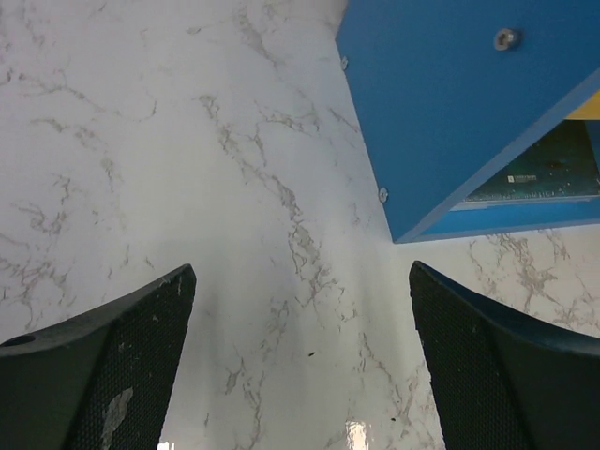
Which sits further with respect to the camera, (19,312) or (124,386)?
(19,312)

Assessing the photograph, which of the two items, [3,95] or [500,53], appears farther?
[3,95]

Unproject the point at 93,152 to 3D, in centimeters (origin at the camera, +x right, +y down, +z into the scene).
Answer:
(-13.9, -4.9, 23.9)

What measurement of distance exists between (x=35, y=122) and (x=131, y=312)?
21.3 cm

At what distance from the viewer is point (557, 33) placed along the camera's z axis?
0.426ft

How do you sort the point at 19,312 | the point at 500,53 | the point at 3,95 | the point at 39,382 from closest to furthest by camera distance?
the point at 39,382 → the point at 500,53 → the point at 19,312 → the point at 3,95

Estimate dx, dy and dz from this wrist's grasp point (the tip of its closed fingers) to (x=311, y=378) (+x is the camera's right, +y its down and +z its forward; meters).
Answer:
(0.005, 0.068, 0.060)

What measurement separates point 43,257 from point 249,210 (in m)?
0.12

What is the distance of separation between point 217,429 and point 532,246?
0.844ft

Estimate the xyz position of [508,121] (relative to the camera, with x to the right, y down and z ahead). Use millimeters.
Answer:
(86, -44, 154)

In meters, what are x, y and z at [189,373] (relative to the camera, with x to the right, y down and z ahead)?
(-0.062, 0.079, 0.197)

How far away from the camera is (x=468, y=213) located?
265mm

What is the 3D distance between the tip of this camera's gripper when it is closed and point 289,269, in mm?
86

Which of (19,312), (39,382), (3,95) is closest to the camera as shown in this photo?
(39,382)

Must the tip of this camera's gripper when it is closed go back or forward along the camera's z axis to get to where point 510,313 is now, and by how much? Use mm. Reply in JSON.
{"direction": "back", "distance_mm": 54}

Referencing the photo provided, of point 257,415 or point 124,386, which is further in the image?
point 257,415

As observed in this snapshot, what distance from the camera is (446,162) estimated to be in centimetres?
19.5

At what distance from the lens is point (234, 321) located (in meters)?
0.21

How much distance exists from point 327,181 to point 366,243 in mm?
53

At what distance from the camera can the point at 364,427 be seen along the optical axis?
0.20m

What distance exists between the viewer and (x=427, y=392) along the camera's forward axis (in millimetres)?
220

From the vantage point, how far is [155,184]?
0.784 feet

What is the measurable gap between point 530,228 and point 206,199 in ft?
0.80

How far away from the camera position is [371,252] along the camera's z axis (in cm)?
25.1

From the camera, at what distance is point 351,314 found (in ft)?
0.76

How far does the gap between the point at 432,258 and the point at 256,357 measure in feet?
0.46

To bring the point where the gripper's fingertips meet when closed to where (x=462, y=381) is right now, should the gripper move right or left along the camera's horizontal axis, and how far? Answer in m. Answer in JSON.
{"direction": "right", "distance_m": 0.045}
